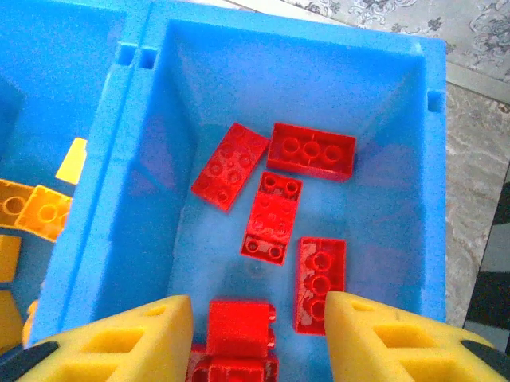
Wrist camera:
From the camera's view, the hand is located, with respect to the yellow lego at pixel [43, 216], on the right.
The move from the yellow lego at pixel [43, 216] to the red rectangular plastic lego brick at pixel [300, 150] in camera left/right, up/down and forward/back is 18.6 centimeters to the right, 4.9 centimeters up and 1.7 centimeters forward.
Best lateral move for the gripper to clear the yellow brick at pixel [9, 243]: right.
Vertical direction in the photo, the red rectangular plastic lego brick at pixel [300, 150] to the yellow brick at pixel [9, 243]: down.
